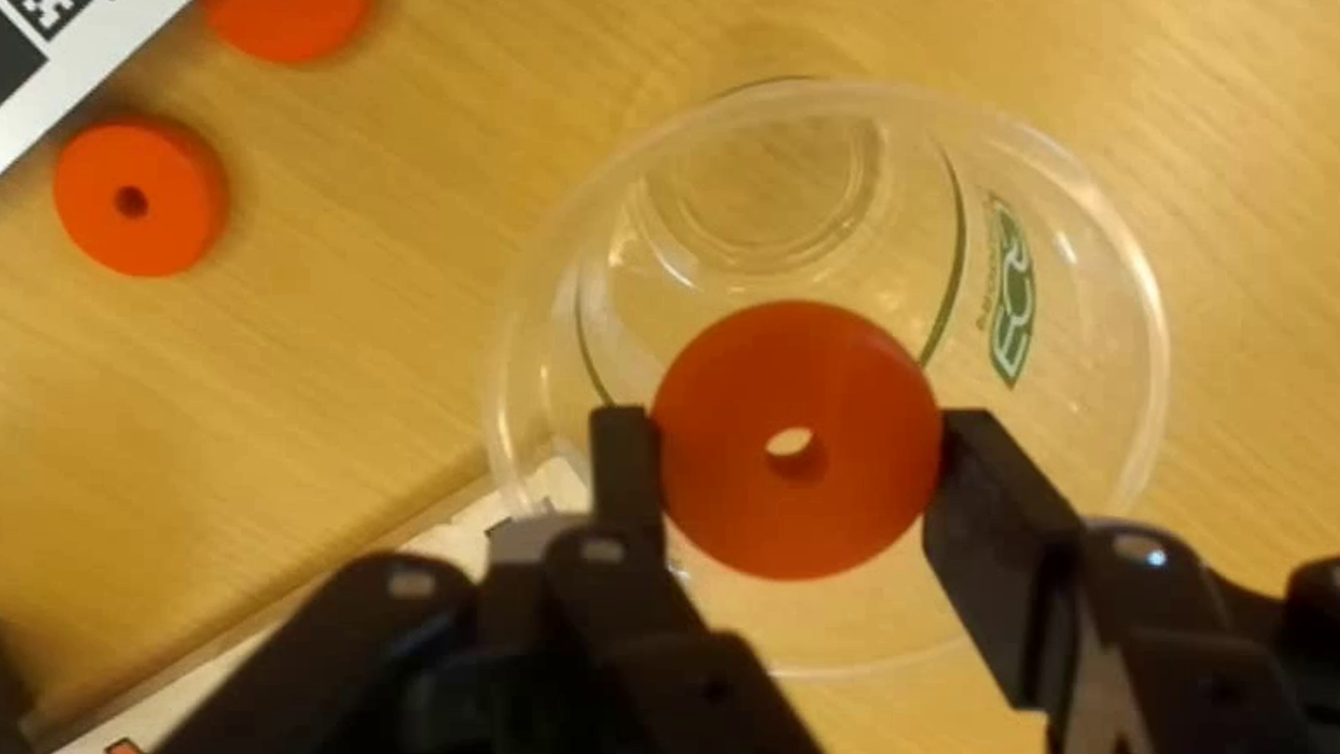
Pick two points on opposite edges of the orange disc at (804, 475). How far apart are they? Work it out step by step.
Physical size: about 3.8 cm
Endpoints: (780, 301), (819, 576)
Apparent size = sqrt((819 - 780)^2 + (576 - 301)^2) = 278 px
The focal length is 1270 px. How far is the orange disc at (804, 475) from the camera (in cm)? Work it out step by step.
Distance = focal length * physical size / apparent size = 1270 * 3.8 / 278 = 17.4 cm
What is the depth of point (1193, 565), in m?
0.126
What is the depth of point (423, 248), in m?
0.292
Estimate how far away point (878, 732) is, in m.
0.347
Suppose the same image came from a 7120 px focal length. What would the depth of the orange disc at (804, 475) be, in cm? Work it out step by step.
Distance = focal length * physical size / apparent size = 7120 * 3.8 / 278 = 97.3 cm
